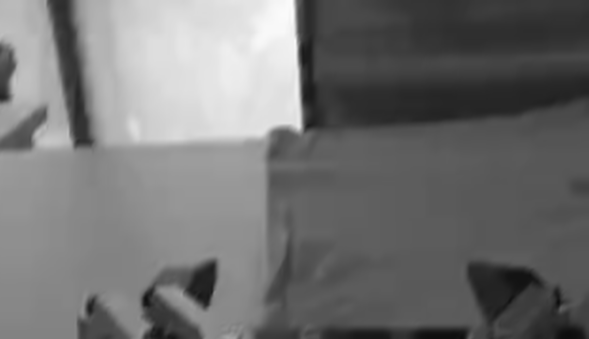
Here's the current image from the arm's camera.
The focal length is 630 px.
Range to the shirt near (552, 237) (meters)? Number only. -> 0.44
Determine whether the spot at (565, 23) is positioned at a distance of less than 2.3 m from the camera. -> yep
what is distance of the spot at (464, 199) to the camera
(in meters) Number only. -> 0.51
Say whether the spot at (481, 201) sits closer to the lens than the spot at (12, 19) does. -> yep
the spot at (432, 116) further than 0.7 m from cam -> yep
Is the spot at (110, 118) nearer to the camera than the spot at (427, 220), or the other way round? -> spot at (427, 220)
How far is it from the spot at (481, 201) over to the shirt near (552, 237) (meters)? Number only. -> 0.07
